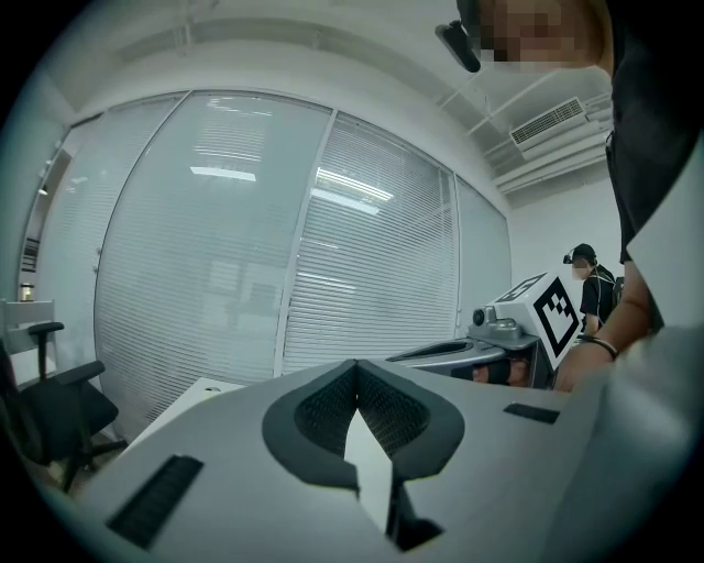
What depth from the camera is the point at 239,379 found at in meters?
0.551

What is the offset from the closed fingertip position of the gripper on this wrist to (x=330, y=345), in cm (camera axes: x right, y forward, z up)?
(-10.9, 59.5, -23.7)

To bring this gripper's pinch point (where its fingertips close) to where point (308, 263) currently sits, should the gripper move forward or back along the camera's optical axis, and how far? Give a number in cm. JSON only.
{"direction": "forward", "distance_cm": 58.8}

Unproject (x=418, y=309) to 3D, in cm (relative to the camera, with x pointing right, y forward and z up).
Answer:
(36.6, 88.9, -16.3)

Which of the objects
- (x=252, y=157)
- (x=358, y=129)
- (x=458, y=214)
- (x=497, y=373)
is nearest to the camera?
(x=497, y=373)

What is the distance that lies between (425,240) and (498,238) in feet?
3.748

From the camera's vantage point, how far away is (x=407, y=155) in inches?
38.61

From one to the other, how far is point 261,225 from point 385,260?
60.4 centimetres

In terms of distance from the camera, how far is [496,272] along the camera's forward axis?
1264mm

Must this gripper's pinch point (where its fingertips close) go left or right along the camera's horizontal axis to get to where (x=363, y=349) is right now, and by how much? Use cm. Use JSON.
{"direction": "right", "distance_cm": 4.1}

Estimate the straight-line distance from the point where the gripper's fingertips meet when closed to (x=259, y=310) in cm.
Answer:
63.7

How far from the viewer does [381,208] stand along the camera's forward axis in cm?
85.4

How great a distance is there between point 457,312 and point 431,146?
134.9cm

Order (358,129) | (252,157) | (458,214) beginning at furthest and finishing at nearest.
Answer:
(458,214) > (358,129) > (252,157)

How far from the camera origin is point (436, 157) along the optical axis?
41.77 inches

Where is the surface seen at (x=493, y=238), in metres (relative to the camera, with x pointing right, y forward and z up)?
(1.348, 1.294, 0.412)

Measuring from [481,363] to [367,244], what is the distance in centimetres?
75.0

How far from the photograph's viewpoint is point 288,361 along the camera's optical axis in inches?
25.06

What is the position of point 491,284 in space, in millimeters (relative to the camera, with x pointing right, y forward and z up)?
(1201, 1204, -31)

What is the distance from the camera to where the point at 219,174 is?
558 mm

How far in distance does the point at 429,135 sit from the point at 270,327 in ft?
6.063

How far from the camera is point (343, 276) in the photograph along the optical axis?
2.461 ft

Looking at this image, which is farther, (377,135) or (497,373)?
(377,135)

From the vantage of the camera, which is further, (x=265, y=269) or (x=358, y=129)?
(x=358, y=129)

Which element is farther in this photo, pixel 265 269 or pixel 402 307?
pixel 402 307

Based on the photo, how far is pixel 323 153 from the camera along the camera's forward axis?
757mm

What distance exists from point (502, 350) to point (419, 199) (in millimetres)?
1092
